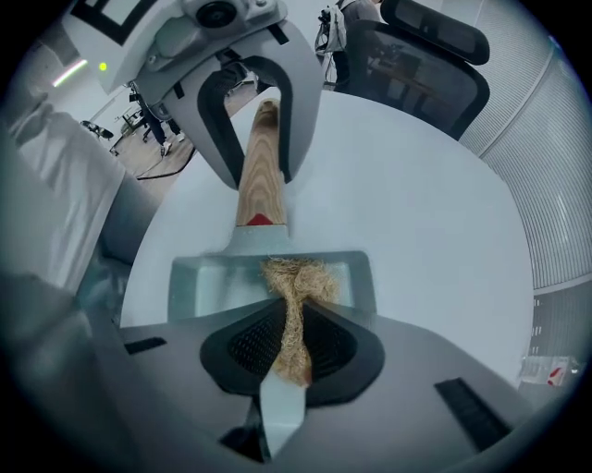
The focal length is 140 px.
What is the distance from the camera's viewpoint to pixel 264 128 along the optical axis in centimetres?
11.6

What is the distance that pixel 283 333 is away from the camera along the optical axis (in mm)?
97

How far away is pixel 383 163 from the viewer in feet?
0.577

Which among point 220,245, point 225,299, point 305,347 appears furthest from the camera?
point 220,245

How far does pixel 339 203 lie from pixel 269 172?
0.084 m

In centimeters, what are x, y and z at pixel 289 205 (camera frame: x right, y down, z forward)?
(-0.9, -3.0, 15.1)

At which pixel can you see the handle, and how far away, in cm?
[261, 175], 10.5 cm

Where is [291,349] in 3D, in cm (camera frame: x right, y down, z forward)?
(-0.5, 9.3, 9.2)

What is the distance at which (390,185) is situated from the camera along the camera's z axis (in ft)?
0.527

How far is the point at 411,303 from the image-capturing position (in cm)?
11.0

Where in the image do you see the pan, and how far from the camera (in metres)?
(208, 282), 0.119 metres

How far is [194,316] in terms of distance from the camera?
0.342 ft

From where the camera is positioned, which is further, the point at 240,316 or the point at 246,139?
the point at 246,139

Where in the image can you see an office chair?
(436, 45)

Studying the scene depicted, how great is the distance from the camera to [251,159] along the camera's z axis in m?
0.108

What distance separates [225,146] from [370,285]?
15.4 centimetres

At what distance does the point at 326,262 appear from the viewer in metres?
0.117

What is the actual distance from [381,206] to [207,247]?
20.3 centimetres

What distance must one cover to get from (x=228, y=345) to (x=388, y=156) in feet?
0.901

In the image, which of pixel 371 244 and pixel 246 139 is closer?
pixel 371 244
